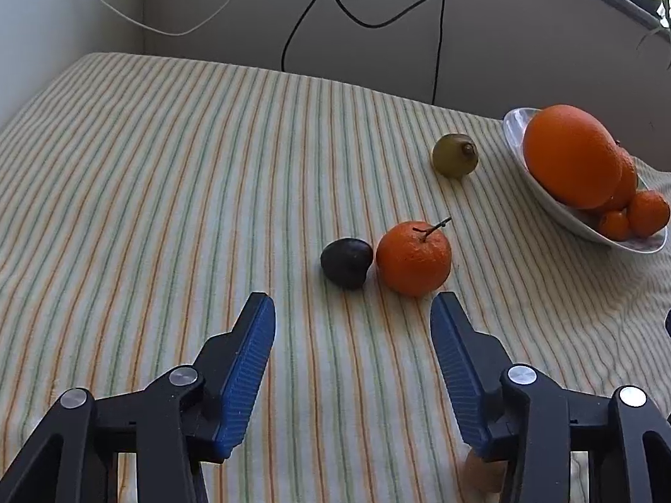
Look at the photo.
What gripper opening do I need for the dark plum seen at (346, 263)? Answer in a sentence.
The width of the dark plum seen at (346, 263) is 0.024 m.

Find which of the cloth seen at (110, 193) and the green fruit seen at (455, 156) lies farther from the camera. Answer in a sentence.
Comparing how far the cloth seen at (110, 193) and the green fruit seen at (455, 156) are from the camera, the farther is the green fruit.

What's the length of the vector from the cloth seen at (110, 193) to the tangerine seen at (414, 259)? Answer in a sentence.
The tangerine seen at (414, 259) lies at a distance from the cloth seen at (110, 193) of about 0.167 m.

